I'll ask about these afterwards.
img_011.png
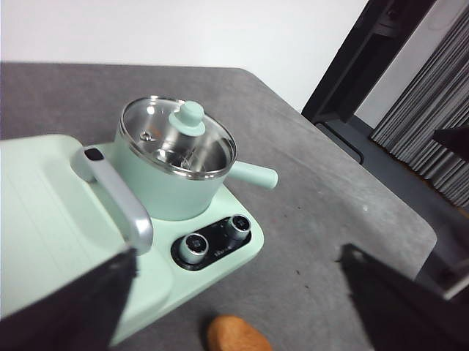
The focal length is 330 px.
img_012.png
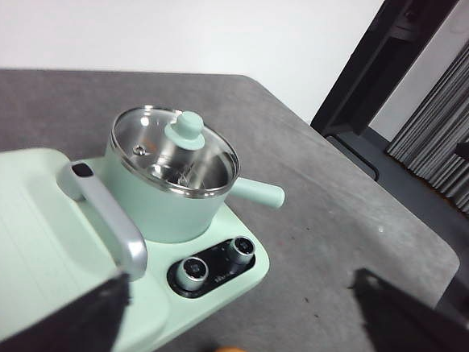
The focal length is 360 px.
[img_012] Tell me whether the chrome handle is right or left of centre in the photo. left
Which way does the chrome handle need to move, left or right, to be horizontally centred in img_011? right
